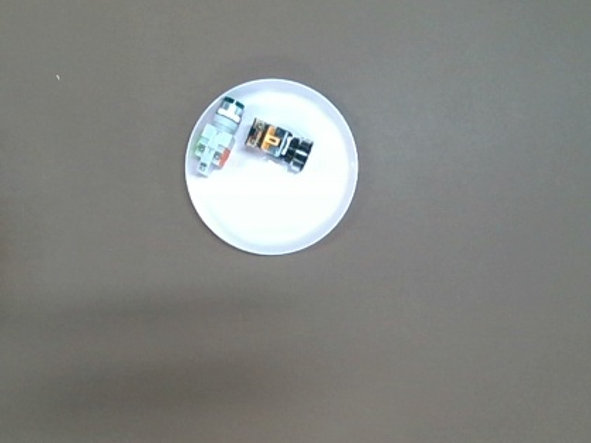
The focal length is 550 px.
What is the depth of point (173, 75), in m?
0.586
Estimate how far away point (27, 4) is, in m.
0.579
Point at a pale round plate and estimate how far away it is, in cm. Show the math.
Position in the image: (267, 210)
Endpoints: (271, 79), (271, 254)
Apparent size = 254 - 79 = 175 px
Real size ≈ 18.4 cm
Depth = focal length * real size / apparent size = 550 * 18.4 / 175 = 57.8 cm
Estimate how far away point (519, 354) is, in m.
0.620
